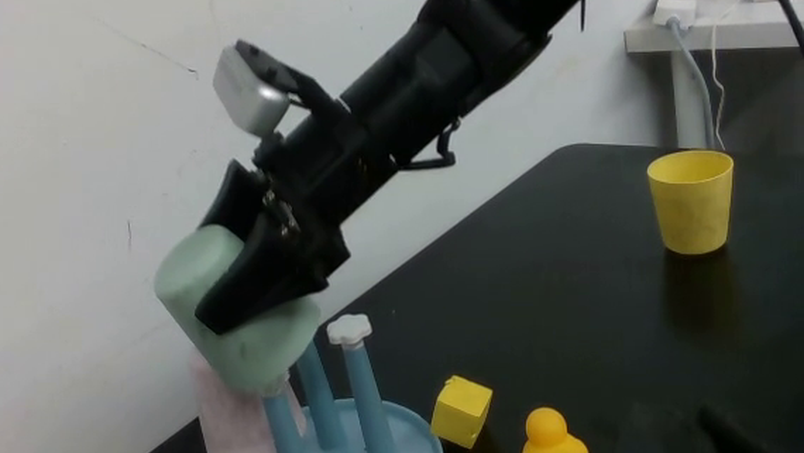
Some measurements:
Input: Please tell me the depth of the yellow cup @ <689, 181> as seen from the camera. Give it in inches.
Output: ~32.4 in
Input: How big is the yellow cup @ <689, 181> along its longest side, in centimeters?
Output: ~10.9 cm
